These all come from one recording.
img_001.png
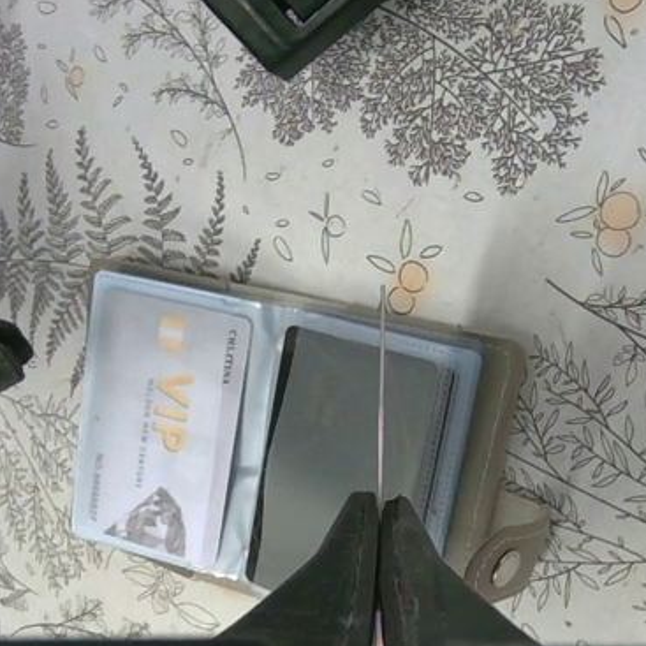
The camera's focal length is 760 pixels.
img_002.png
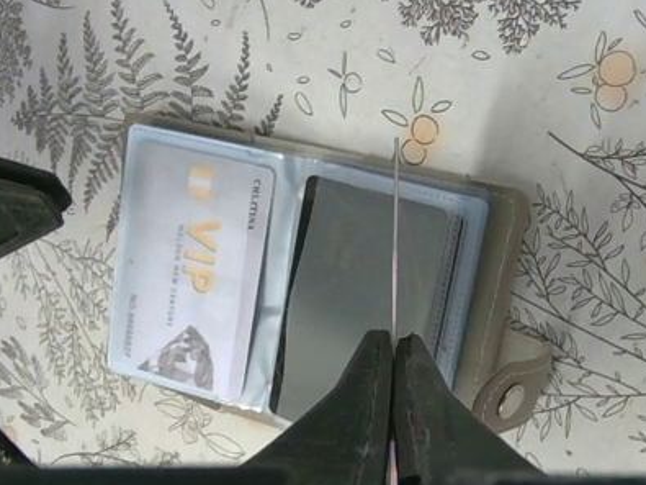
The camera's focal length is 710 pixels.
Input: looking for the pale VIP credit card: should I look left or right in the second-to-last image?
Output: Left
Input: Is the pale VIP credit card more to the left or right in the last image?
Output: Left
